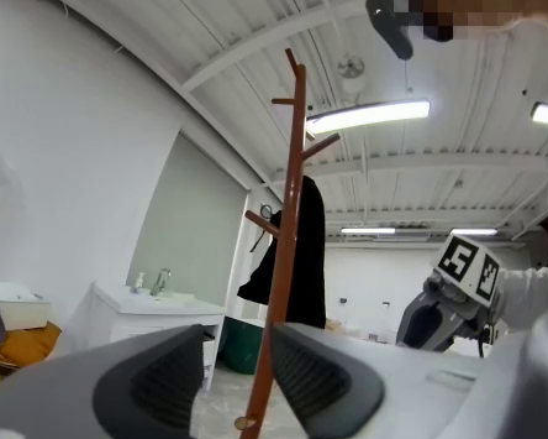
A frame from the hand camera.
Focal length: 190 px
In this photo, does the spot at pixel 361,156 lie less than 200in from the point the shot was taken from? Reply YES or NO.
YES

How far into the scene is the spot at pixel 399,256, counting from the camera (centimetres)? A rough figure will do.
428

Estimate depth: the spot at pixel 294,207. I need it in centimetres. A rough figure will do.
34

